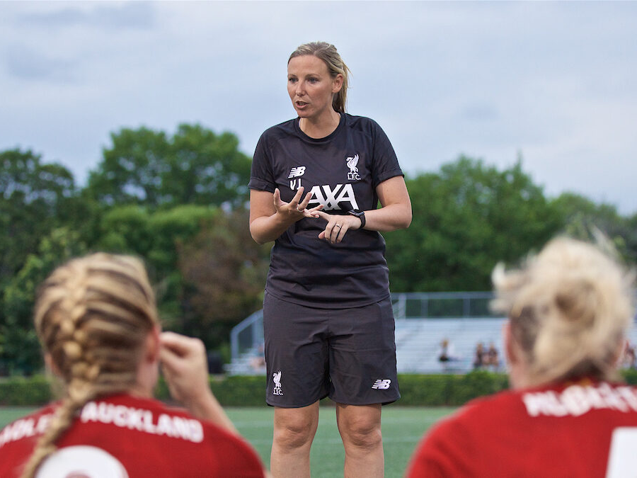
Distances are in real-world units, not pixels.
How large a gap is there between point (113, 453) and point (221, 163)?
214 ft

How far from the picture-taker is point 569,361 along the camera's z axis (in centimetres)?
184

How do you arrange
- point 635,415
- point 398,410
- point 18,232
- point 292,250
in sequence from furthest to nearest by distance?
point 18,232
point 398,410
point 292,250
point 635,415

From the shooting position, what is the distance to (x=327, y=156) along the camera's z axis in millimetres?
4859

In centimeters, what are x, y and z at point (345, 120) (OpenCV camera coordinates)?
(17, -73, 504)

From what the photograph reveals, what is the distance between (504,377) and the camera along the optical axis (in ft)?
70.1

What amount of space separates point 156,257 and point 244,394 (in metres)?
35.2

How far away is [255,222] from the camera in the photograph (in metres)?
4.85

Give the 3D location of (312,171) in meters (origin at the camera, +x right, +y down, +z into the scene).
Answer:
(-0.04, -0.40, 4.82)

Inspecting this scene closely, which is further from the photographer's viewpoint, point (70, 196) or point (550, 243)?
point (70, 196)

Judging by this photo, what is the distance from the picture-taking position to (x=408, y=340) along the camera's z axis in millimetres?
35200

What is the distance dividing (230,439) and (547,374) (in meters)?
0.78

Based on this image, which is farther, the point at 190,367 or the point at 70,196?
the point at 70,196

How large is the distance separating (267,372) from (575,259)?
3048mm

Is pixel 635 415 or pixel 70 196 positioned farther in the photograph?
pixel 70 196

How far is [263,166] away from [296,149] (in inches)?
9.2

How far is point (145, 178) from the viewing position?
224ft

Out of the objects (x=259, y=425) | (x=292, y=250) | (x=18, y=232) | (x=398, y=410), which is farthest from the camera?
(x=18, y=232)

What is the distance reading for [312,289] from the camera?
472 centimetres

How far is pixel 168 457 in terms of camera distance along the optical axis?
1.95 meters

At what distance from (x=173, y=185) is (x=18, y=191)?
56.8 ft

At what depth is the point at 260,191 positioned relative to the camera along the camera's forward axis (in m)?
4.99

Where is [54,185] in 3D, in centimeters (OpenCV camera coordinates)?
(-1650, -332, 5180)
